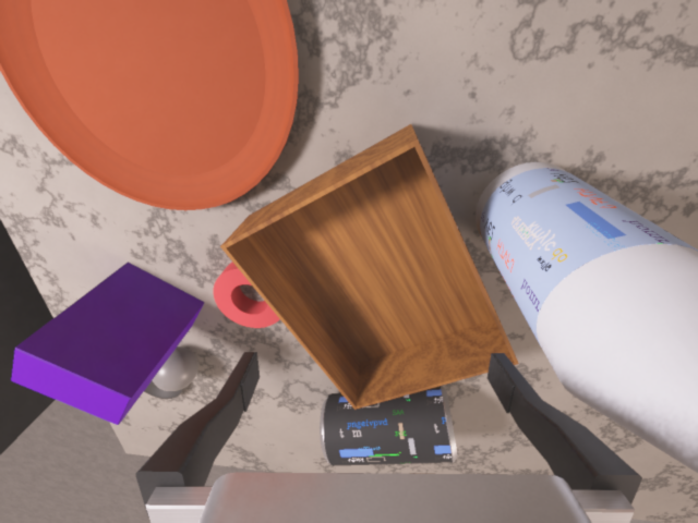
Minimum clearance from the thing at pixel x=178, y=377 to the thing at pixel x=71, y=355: 2.0 cm
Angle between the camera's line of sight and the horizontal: 59 degrees
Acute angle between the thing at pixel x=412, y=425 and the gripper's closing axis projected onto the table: 13 degrees
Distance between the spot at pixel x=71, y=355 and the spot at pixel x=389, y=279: 23.1 cm
